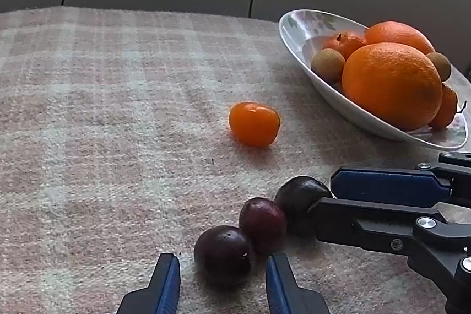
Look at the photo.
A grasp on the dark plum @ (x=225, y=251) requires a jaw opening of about 0.023 m.
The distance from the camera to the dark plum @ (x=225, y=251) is 0.121 m.
